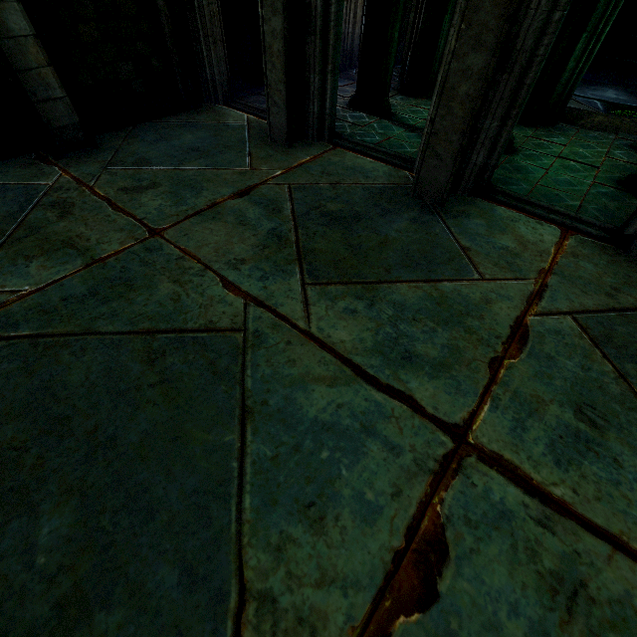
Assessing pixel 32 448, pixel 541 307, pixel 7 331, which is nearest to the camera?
pixel 32 448

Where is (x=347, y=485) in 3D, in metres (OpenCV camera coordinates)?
(0.21, 1.21, 2.32)

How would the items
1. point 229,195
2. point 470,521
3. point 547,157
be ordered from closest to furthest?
point 470,521
point 229,195
point 547,157

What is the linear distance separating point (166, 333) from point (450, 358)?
110 inches

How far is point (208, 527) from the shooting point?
2119 mm

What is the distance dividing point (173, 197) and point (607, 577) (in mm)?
6027

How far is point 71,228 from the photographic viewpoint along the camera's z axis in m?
4.22

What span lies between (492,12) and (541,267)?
2883 mm

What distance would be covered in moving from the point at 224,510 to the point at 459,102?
200 inches

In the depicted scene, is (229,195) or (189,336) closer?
(189,336)

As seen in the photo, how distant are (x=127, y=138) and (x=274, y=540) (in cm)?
728

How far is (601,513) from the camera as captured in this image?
227cm

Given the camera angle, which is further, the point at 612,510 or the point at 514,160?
the point at 514,160

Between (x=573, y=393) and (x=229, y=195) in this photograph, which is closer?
(x=573, y=393)

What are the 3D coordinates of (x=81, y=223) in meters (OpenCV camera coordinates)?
(-3.21, -1.28, 4.30)

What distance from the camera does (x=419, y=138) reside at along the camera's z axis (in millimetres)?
7285

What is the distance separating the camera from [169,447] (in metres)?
2.44

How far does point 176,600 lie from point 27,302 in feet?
10.6

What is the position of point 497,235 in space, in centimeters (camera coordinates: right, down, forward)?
(253, -118, 452)

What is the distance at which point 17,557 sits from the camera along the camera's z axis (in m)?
1.97

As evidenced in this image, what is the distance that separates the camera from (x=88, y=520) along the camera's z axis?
2.12 metres

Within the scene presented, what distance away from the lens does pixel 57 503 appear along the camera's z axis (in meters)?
2.17

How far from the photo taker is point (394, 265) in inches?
157
